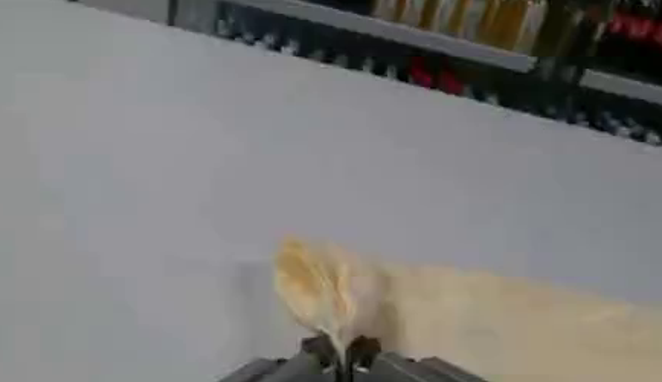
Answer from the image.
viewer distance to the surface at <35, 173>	29.7 centimetres
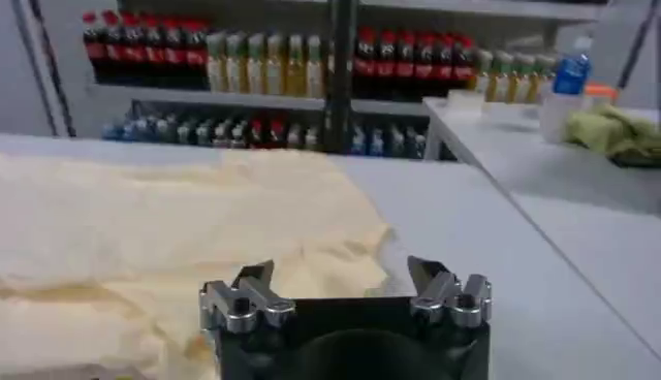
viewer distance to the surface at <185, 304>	26.9 centimetres
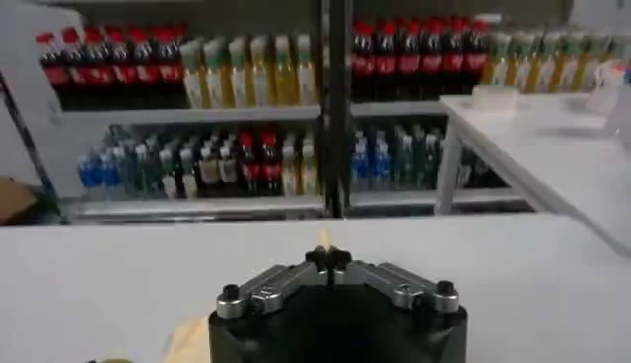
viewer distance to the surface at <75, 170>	126.2 centimetres
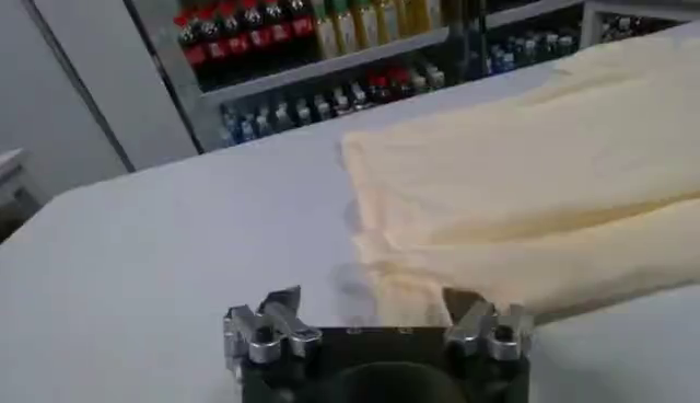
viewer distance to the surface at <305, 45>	122.7 centimetres
